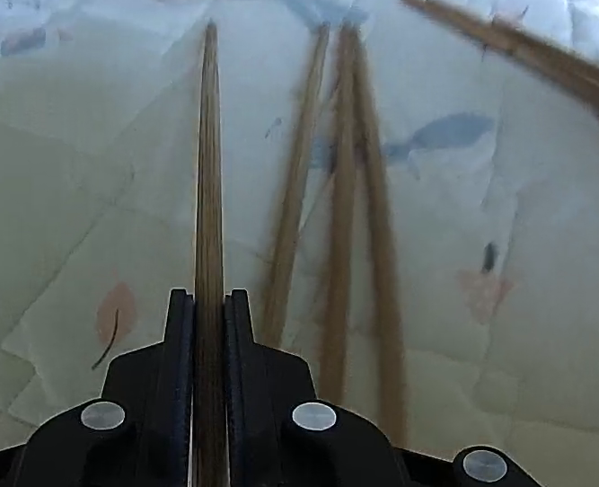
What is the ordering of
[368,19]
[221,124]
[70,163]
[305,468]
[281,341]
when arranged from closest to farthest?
[305,468]
[281,341]
[70,163]
[221,124]
[368,19]

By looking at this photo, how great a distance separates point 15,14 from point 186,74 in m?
0.099

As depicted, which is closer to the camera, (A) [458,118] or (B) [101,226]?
(B) [101,226]

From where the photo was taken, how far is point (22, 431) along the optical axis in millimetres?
139

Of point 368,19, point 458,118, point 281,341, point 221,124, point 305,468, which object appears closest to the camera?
point 305,468

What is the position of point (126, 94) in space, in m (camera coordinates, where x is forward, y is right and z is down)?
(0.214, -0.071, -0.061)

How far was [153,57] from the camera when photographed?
0.753 feet

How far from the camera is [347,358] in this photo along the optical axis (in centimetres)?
17.2

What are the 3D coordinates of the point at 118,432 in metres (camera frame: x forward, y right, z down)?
(0.069, -0.023, 0.026)

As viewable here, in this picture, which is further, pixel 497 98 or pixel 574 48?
pixel 574 48

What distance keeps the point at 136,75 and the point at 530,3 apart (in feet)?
0.876

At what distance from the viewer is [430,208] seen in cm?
21.2

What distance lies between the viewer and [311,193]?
8.05 inches

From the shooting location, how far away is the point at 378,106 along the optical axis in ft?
0.782

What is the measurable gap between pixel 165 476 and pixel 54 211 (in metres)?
0.139

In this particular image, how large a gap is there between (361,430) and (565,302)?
0.157 meters

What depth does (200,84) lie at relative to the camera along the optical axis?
0.738 ft

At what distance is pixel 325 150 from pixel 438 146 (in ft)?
0.171

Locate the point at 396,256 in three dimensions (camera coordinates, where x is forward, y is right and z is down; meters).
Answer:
(0.197, 0.035, 0.005)

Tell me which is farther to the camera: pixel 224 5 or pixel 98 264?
pixel 224 5

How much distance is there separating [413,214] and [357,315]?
0.050 meters

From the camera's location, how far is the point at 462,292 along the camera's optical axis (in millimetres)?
194

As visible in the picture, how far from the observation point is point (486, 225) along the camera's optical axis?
8.37 inches
